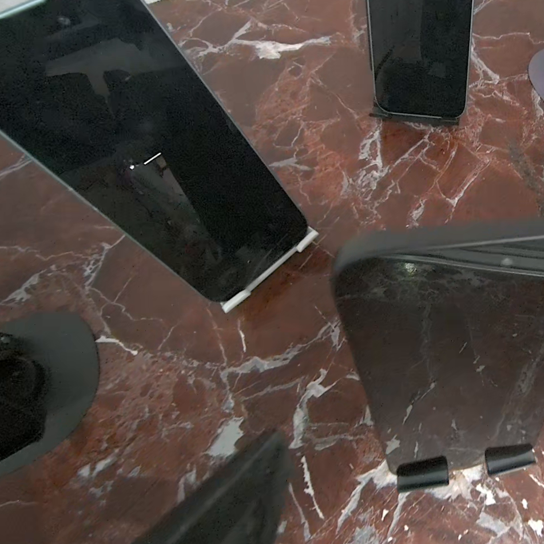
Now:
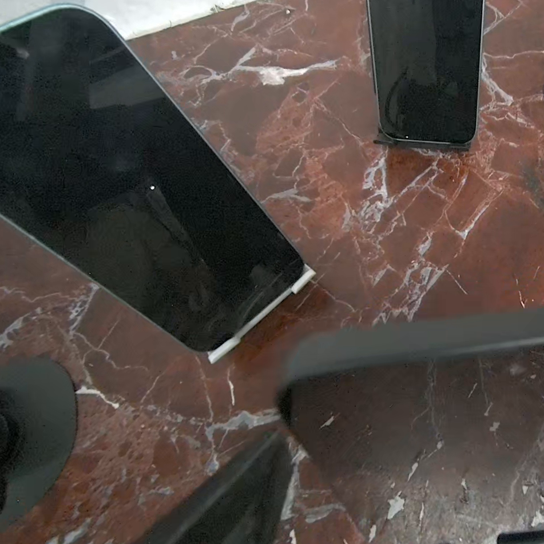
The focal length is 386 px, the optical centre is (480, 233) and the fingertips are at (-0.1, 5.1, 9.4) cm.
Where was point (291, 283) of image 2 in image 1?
[296, 242]
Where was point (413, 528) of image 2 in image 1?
[410, 456]
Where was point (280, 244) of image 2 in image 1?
[287, 205]
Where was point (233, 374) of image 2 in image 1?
[243, 325]
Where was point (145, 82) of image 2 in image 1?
[168, 50]
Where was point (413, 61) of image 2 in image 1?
[400, 40]
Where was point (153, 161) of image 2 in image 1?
[173, 123]
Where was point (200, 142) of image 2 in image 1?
[216, 106]
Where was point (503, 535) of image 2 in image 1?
[490, 449]
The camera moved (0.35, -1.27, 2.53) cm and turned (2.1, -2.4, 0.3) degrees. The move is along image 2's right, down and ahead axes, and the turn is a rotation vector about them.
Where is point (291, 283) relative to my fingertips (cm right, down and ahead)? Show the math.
Same point in image 1: (296, 242)
Lens distortion: small, but non-square pixels can throw off triangulation
Estimated depth ≈ 23.1 cm
Right of the camera ≈ -11.3 cm
Down from the camera ≈ 2.8 cm
From the fingertips = (right, down, depth) − fingertips = (-11.3, 2.8, 23.1) − (-0.1, 5.1, 9.4) = (-11.2, -2.3, 13.7) cm
Would closing now pinch that exact spot? no
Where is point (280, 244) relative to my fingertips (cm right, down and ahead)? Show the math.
Same point in image 1: (287, 205)
Lens distortion: small
Corrected for the turn = (287, 205) rotated by (-2.1, 2.4, -0.3) degrees = (307, 221)
Disparity in x = 307 − 280 = 27 px
Pixels from centre = 307 − 480 = -173 px
Depth = (focal length × move right − pixels from centre × move ahead) / disparity = (386 × 0.35 − (-173) × 2.53) / 27 = (135.1 − (-437.69)) / 27 = 572.79 / 27 = 21.2 cm
Right of the camera = (x − centre x) × depth / focal length = (280 − 480) × 21.2 / 386 = -11.0 cm
Down from the camera = (y − centre y) × depth / focal length = (244 − 233) × 21.2 / 386 = 0.6 cm
From the fingertips = (right, down, depth) − fingertips = (-11.0, 0.6, 21.2) − (-0.1, 5.1, 9.4) = (-10.9, -4.5, 11.8) cm
Would closing now pinch that exact spot? no
